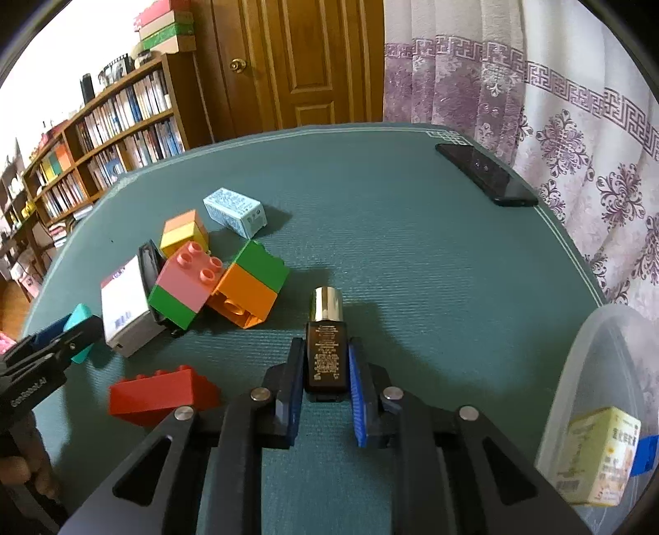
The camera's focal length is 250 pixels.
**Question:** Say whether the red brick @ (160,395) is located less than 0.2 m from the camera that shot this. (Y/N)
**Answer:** Y

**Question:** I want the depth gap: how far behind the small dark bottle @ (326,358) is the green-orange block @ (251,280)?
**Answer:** Around 0.026 m

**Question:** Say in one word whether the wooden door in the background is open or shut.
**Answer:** Shut

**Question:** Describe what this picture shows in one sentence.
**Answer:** A wide-angle view shows black gripper jaws around a small dark bottle on a green table, with toy blocks, small boxes, a phone and a clear plastic container nearby, and a bookshelf, wooden door and patterned curtain behind.

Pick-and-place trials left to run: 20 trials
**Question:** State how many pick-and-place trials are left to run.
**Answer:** 20 trials

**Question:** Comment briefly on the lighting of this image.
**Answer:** The scene is brightly and fairly evenly lit, with the upper left background washed out to white.

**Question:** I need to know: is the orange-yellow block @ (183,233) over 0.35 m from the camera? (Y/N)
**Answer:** N

